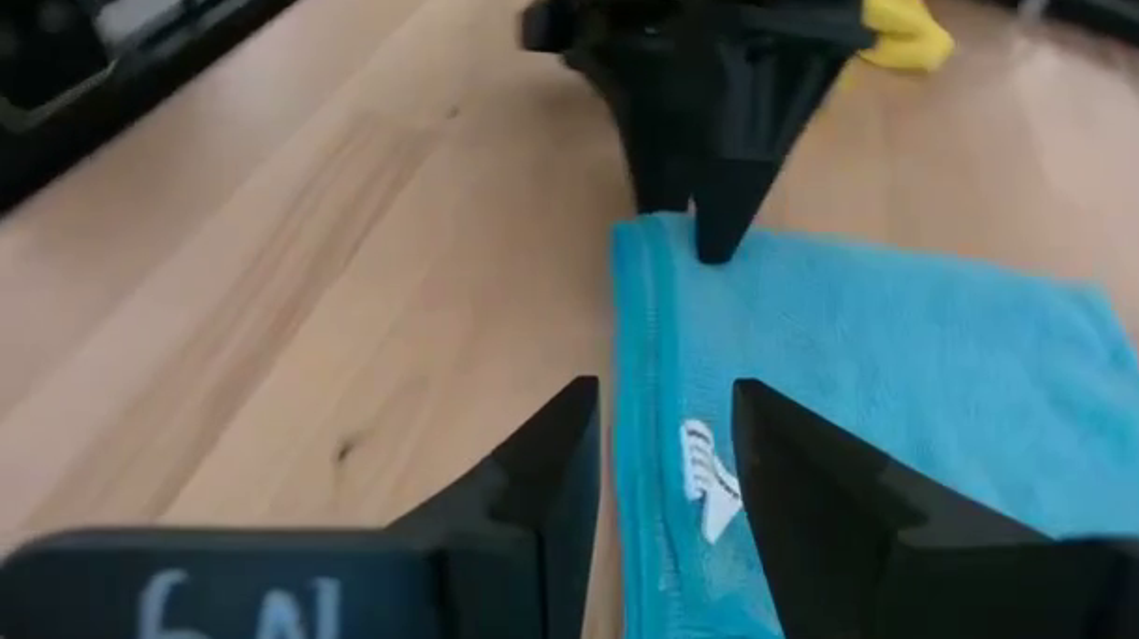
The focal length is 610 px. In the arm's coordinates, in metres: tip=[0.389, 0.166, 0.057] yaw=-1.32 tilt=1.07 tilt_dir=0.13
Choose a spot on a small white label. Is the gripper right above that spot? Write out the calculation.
Small white label: pixel (706, 471)
Where the gripper would land: (584, 537)
Error right in the image ≈ 0.034 m
Error up in the image ≈ 0.018 m
Image right, in the arm's axes = (cos(yaw), sin(yaw)) = (cos(-1.32), sin(-1.32)) = (0.248, -0.969)
Image up, in the arm's axes = (-sin(yaw), cos(yaw)) = (0.969, 0.248)
Move = error right * image right + error up * image up = 0.034 * (0.248, -0.969) + 0.018 * (0.969, 0.248) = (0.026, -0.028) m
Goal = tip + move = (0.389, 0.166) + (0.026, -0.028) = (0.415, 0.138) m
Length of the move = sqrt(0.026^2 + (-0.028)^2) = 0.038 m
Lined up (within 0.02 m)? 0.038 >= 0.02, so no
